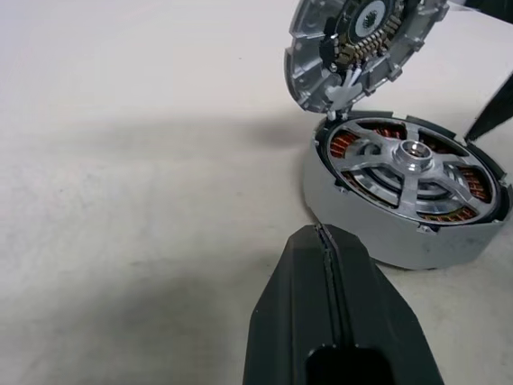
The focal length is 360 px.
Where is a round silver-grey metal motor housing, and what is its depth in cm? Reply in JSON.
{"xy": [453, 214], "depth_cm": 14.7}
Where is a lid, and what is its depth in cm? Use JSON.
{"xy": [355, 36], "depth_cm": 15.3}
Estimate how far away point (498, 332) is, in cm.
13.0
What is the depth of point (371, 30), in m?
0.16
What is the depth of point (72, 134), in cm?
17.9
